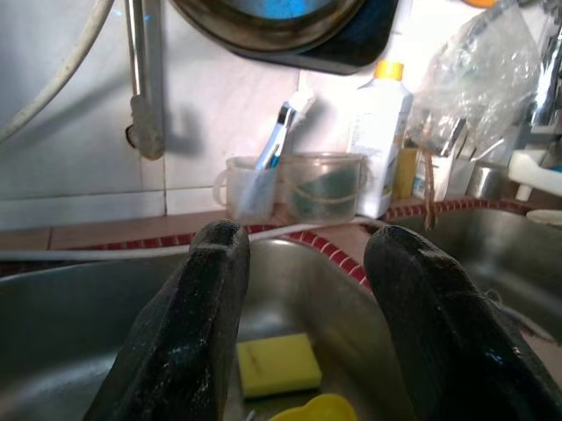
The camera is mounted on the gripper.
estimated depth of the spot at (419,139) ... 625 millimeters.
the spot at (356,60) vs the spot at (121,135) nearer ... The spot at (121,135).
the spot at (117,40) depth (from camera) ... 390 millimeters.
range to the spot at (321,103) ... 552 millimeters.
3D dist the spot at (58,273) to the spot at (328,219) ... 323 millimeters.
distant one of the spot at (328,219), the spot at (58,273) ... The spot at (328,219).
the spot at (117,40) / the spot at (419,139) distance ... 488 millimeters.
